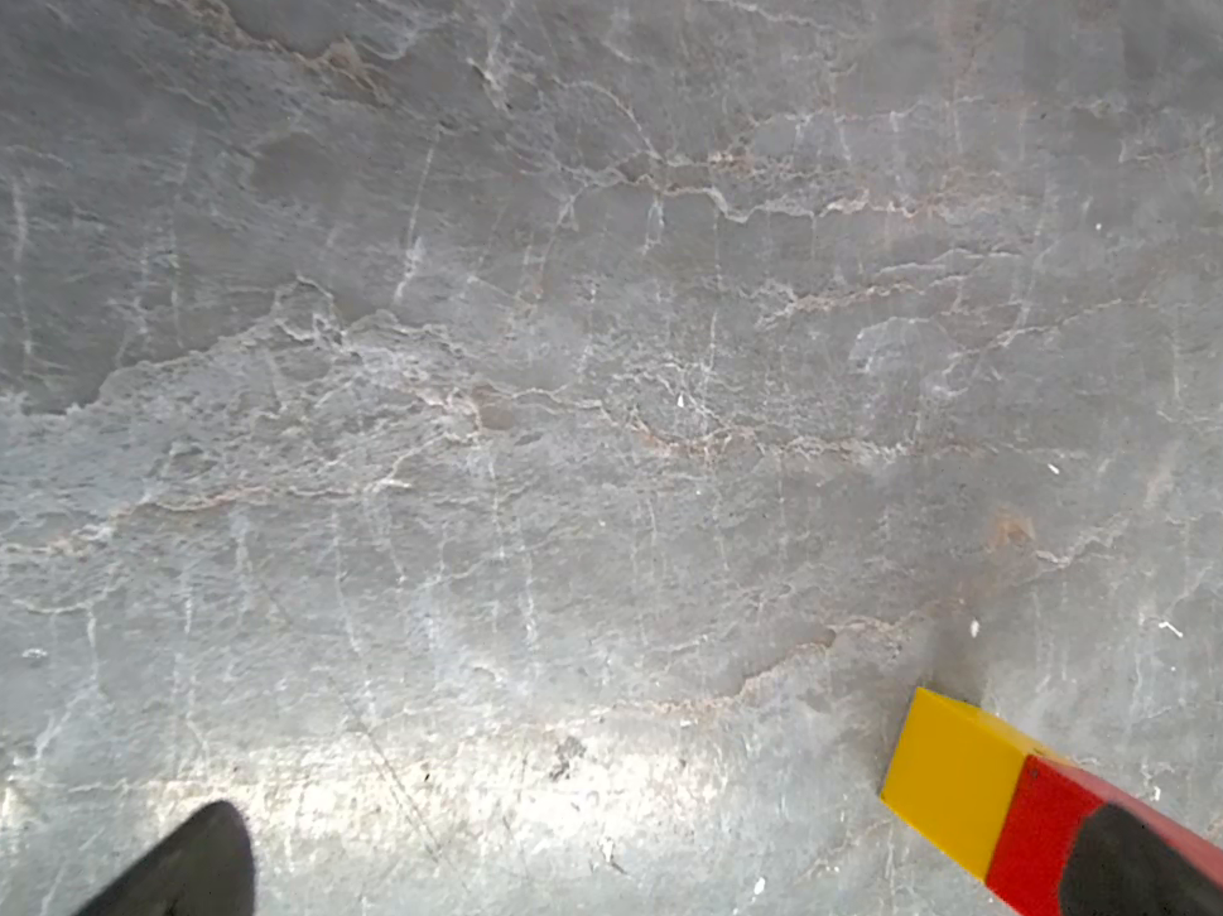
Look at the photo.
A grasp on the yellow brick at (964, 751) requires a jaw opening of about 0.033 metres.
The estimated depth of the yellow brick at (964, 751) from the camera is 0.224 metres.
